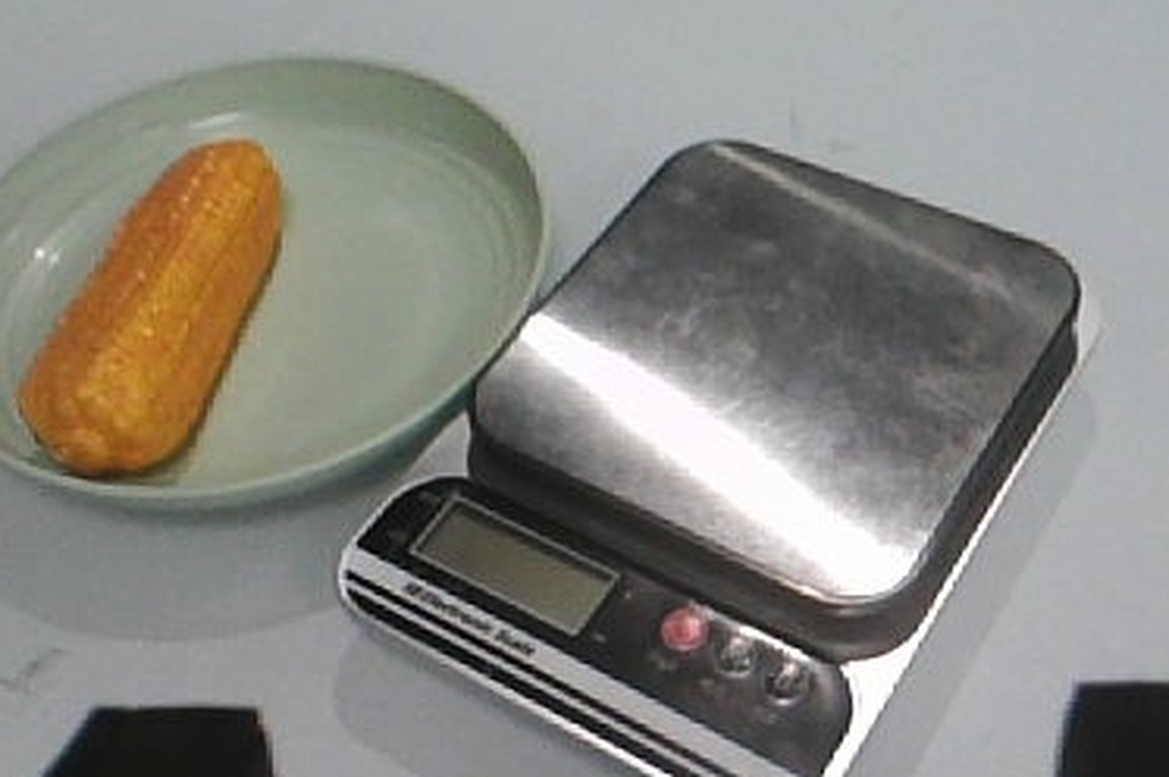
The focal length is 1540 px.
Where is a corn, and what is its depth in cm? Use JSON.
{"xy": [120, 377], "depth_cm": 43.9}
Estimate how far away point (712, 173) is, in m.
0.483
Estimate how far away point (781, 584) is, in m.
0.383
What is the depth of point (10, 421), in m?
0.472
